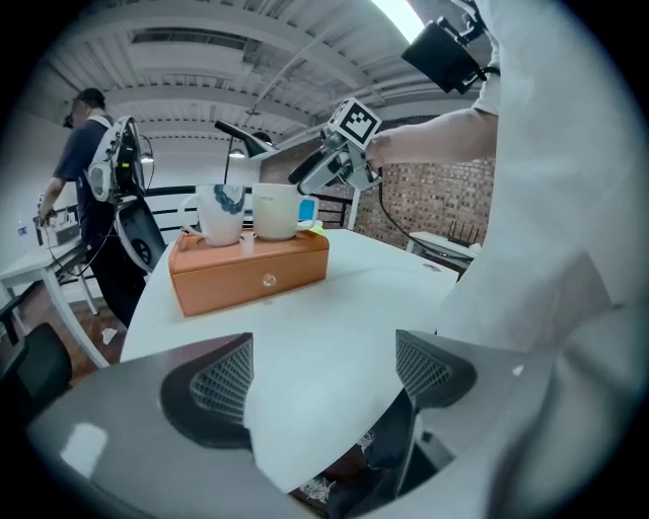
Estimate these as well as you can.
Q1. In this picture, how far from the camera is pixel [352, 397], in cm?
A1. About 11.0 cm.

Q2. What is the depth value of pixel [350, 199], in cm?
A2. About 269.2 cm.

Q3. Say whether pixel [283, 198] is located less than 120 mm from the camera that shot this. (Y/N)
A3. N.

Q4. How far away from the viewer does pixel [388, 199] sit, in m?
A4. About 2.151 m.

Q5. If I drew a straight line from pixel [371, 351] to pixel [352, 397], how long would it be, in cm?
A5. About 6.2 cm.

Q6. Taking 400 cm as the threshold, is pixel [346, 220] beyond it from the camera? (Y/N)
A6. N.

